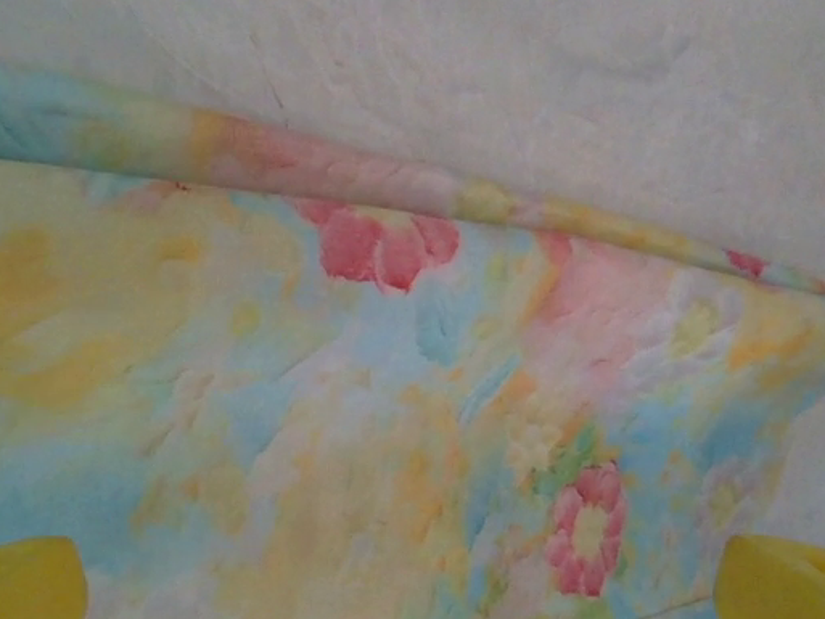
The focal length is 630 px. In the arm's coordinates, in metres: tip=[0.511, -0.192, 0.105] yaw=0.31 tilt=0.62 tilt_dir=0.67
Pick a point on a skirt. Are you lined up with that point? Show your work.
Skirt: pixel (372, 426)
Spot straight below the gripper: (254, 441)
Gap right in the picture ≈ 0.032 m
Gap up in the picture ≈ -0.005 m, after correcting for the viewing angle (in raw pixels, the point is above the landing spot)
Picture right, in the arm's axes = (cos(yaw), sin(yaw)) = (cos(0.31), sin(0.31)) = (0.952, 0.305)
Picture up, in the arm's axes = (-sin(yaw), cos(yaw)) = (-0.305, 0.952)
Move = gap right × picture right + gap up × picture up = 0.032 × (0.952, 0.305) + (-0.005) × (-0.305, 0.952) = (0.032, 0.005) m
New position = tip + move = (0.511, -0.192) + (0.032, 0.005) = (0.543, -0.187) m
Distance to move = √(0.032² + 0.005²) = 0.032 m
Lined up (within 0.02 m)? 0.032 ≥ 0.02, so no
